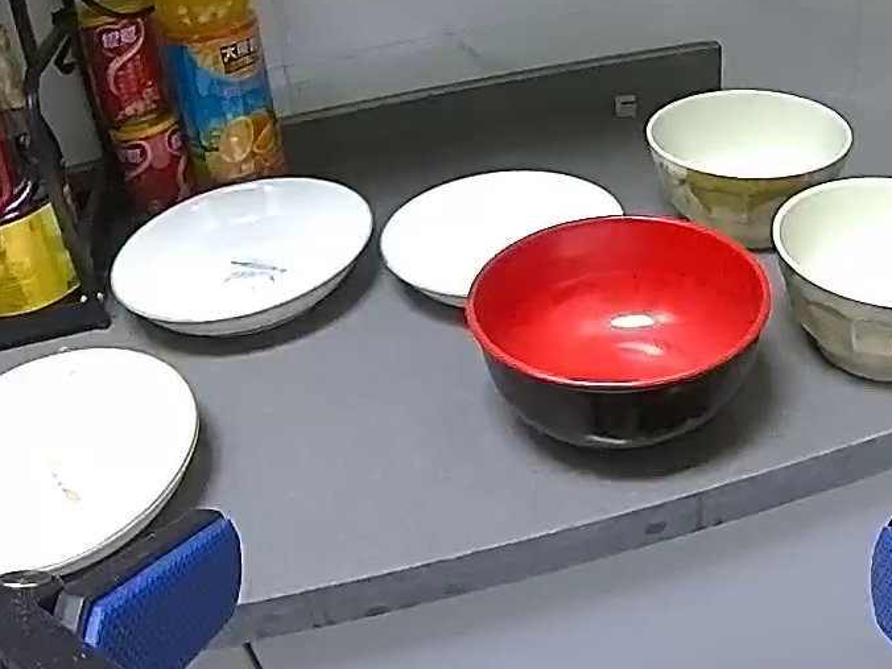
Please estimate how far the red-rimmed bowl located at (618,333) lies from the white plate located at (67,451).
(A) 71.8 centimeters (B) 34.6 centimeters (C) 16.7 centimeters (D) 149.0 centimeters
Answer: (B)
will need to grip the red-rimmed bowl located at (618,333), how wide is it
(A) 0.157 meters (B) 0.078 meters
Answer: (A)
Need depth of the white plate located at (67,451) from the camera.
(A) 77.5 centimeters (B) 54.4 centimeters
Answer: (B)
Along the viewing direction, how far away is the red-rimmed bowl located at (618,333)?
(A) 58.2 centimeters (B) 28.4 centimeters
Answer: (A)
